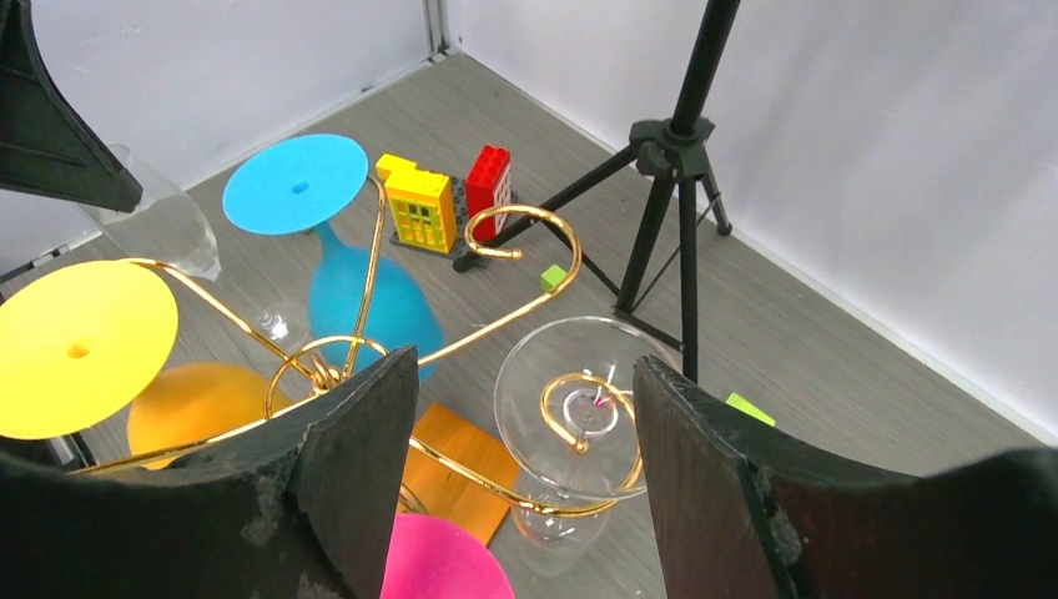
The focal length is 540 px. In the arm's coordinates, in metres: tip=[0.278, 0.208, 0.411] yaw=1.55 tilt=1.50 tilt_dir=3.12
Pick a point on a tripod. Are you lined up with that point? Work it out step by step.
Tripod: pixel (666, 142)
Going straight down, the gripper lands at: (517, 444)
Error right in the picture ≈ 0.106 m
Error up in the picture ≈ 0.254 m
Picture right, in the arm's axes = (cos(yaw), sin(yaw)) = (cos(1.55), sin(1.55)) = (0.021, 1.000)
Picture up, in the arm's axes = (-sin(yaw), cos(yaw)) = (-1.000, 0.021)
Move = error right · picture right + error up · picture up = 0.106 · (0.021, 1.000) + 0.254 · (-1.000, 0.021) = (-0.252, 0.111) m
Target = tip + move = (0.278, 0.208) + (-0.252, 0.111) = (0.026, 0.319) m
Length of the move = √((-0.252)² + 0.111²) = 0.275 m
Lined up (within 0.02 m)? 0.275 ≥ 0.02, so no
